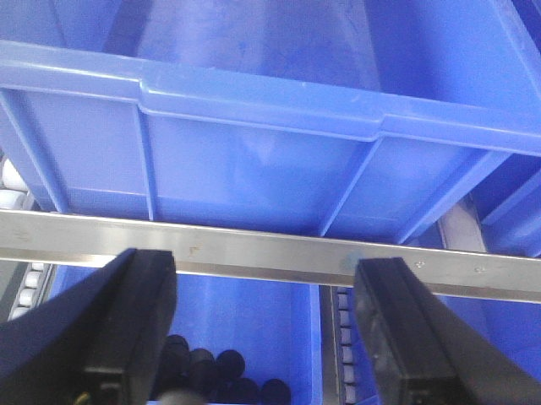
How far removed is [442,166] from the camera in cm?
26.3

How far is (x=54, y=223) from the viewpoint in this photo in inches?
12.48

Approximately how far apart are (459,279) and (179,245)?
26.7 cm

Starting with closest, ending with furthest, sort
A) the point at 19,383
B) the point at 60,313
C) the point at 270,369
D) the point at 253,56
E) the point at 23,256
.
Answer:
the point at 19,383 → the point at 60,313 → the point at 23,256 → the point at 253,56 → the point at 270,369

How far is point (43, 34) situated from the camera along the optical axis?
340mm

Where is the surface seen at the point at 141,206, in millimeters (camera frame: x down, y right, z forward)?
(18, -91, 318)

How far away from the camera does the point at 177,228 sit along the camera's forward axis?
0.320 meters

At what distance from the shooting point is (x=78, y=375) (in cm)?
7.6

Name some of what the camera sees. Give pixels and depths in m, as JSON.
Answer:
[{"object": "steel rail", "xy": [254, 248], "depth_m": 0.344}]

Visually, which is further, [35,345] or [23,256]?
[23,256]

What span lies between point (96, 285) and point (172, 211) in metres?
0.230

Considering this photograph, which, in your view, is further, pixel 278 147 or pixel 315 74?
pixel 315 74

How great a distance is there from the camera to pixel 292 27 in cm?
52.1

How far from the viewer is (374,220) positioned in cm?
33.0

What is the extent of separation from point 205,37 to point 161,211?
25.0cm

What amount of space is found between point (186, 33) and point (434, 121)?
34.6 centimetres

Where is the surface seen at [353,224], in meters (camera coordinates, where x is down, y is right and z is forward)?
(0.034, 0.075, 0.335)

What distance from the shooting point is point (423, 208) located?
0.311 m
